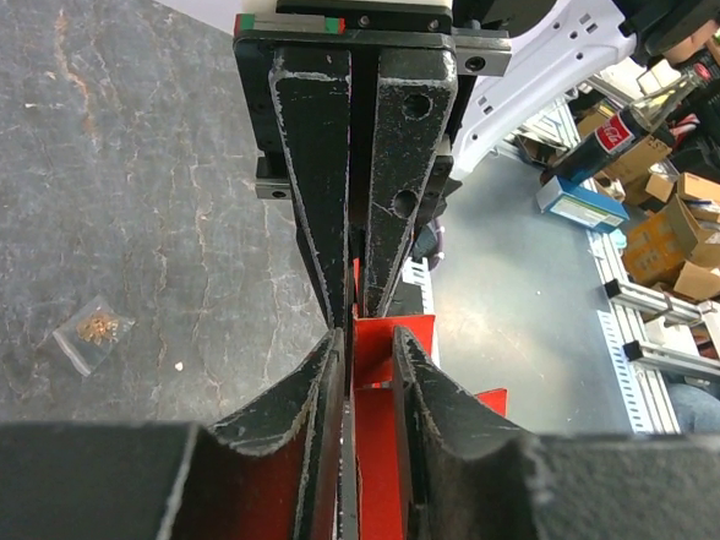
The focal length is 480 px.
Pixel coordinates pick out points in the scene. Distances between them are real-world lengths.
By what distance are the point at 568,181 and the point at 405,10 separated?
76.8cm

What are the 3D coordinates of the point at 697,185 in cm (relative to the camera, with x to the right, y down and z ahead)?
(160.3, -40.2, 222.2)

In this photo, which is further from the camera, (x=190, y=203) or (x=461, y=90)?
(x=190, y=203)

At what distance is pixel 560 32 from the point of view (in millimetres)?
407

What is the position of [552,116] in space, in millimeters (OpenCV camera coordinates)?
(418, -332, 1029)

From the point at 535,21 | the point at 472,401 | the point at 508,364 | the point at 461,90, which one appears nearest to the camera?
the point at 472,401

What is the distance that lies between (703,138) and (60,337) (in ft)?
13.239

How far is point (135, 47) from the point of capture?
0.553 meters

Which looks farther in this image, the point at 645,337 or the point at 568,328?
the point at 645,337

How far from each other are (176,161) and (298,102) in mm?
422

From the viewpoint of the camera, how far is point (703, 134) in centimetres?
330.3

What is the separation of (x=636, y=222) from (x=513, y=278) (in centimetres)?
255.2

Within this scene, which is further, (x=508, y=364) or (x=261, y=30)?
(x=508, y=364)

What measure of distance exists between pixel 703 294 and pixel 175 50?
8.155 feet

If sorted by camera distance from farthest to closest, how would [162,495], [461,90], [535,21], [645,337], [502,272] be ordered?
[645,337]
[502,272]
[535,21]
[461,90]
[162,495]

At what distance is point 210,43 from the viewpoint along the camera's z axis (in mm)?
617

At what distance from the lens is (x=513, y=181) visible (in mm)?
826

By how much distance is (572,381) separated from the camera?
2.142 feet

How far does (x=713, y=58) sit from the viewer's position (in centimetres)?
266.1

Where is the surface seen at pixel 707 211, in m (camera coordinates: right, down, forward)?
(1.602, -0.271, 2.155)

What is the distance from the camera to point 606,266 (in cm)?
84.1

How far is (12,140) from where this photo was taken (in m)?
0.433
